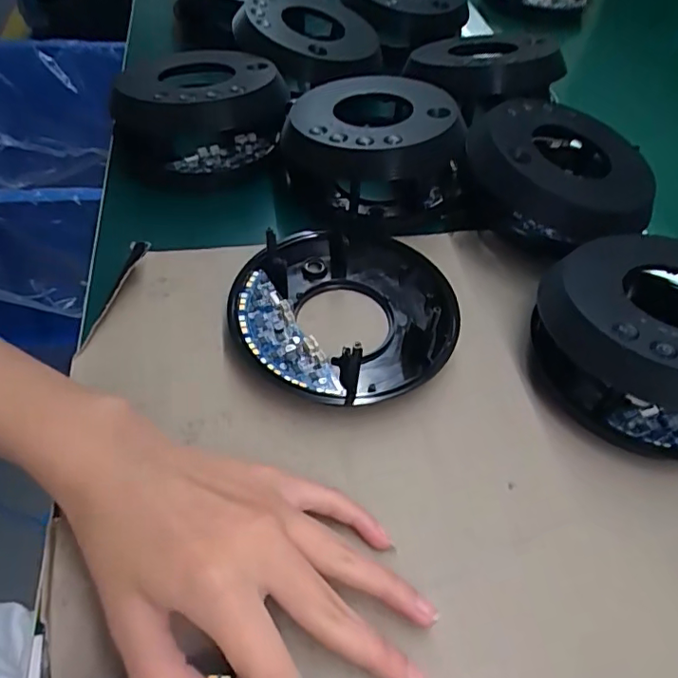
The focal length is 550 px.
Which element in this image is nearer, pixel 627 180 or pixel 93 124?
pixel 627 180

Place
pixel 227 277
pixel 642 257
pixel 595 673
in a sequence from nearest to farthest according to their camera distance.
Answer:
pixel 595 673 → pixel 642 257 → pixel 227 277

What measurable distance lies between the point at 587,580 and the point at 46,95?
1.031m

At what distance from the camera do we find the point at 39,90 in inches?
35.38

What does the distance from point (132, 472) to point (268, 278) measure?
0.495 ft

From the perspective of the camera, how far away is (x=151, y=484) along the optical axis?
0.707 ft

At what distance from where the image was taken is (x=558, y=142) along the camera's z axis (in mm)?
385

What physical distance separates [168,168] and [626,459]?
349 mm

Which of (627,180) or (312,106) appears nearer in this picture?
(627,180)

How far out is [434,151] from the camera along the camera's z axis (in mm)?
361

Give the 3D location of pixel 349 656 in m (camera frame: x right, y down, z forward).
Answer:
(0.004, 0.121, 0.207)

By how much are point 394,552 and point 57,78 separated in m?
0.953

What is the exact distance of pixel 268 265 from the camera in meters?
0.329

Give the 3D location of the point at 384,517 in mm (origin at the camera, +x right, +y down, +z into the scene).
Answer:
(21, 84, 255)

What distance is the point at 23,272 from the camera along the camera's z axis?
27.25 inches

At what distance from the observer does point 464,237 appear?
385 mm

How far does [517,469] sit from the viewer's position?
27.6cm

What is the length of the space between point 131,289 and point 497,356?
226mm

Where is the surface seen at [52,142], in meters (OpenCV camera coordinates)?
(-0.516, -0.353, 0.982)

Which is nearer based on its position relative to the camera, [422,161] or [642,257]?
[642,257]

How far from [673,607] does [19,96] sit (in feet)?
3.542

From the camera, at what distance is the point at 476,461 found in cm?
27.4

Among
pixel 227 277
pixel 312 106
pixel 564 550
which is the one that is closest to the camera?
pixel 564 550
